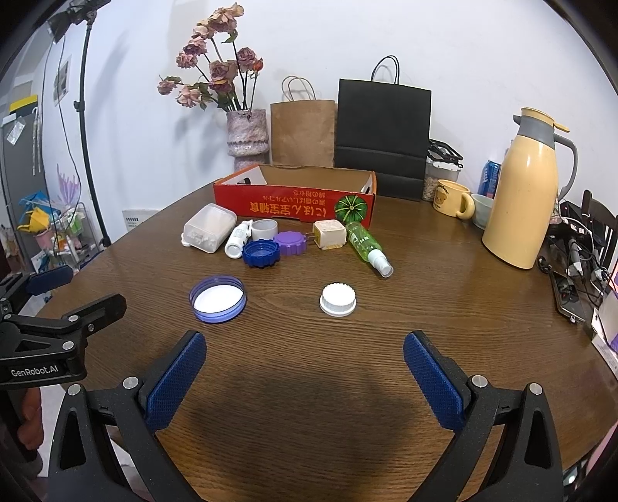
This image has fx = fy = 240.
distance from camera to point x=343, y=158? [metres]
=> 0.596 m
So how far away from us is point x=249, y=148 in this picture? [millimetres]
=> 627 mm
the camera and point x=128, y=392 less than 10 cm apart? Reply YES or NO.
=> YES
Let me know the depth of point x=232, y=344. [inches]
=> 8.5 in
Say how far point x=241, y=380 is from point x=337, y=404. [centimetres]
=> 8.5 cm
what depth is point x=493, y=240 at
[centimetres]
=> 36.0 cm
